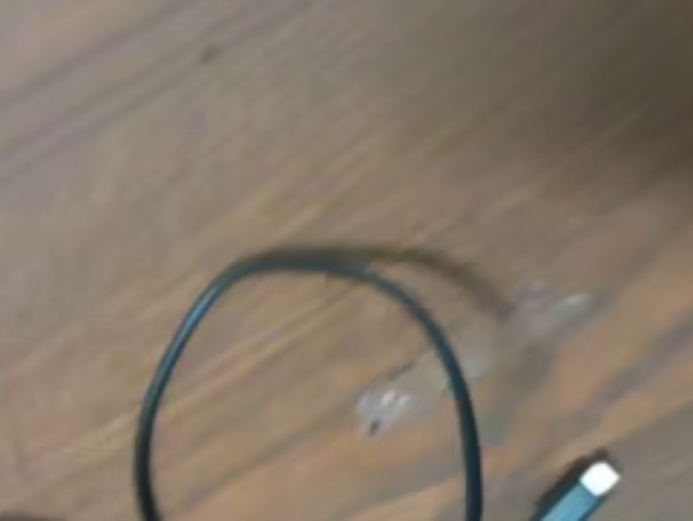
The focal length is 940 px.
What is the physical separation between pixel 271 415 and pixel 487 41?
0.144 meters

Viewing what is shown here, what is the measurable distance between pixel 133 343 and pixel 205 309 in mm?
31

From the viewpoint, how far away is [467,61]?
0.317 m

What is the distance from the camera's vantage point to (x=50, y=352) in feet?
1.212

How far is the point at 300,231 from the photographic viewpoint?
0.332 m

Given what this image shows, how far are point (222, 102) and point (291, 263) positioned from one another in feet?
0.229

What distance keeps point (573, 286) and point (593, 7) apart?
9.3cm

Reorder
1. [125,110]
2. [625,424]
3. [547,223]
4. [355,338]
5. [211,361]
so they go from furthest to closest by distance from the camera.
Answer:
1. [125,110]
2. [211,361]
3. [355,338]
4. [547,223]
5. [625,424]

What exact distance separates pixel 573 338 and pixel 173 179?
0.162 m

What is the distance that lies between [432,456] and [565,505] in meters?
0.046

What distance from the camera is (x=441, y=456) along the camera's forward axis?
11.41 inches

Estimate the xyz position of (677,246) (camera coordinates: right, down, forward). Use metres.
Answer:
(0.099, -0.005, 0.270)

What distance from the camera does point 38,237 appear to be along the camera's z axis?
1.260ft

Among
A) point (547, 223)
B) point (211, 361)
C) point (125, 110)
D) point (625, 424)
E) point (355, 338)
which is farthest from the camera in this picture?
point (125, 110)

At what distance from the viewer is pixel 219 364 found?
335 mm

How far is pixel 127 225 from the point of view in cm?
36.6

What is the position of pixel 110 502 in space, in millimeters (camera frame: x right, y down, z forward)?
(-80, 84, 343)

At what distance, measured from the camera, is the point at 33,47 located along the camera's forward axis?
16.06 inches

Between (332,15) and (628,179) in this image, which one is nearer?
(628,179)

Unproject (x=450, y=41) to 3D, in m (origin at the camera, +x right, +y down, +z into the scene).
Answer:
(0.036, -0.074, 0.321)

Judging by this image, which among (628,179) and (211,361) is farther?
(211,361)

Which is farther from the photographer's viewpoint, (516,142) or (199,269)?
(199,269)

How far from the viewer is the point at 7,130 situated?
1.326ft
